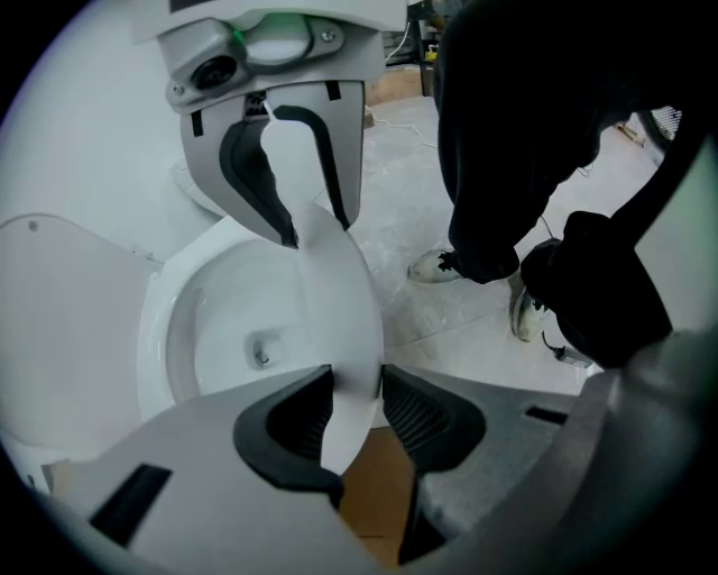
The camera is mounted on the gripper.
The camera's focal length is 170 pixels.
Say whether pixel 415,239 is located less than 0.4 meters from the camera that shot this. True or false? false
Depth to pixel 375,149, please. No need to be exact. Looks like 76 centimeters.
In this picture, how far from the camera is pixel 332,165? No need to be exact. 9 centimeters or so.
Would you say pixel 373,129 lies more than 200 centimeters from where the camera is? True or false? false
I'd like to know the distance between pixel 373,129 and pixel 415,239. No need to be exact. About 90 centimeters, straight-line.
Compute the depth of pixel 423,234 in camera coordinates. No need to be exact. I'd estimate 53 centimeters.
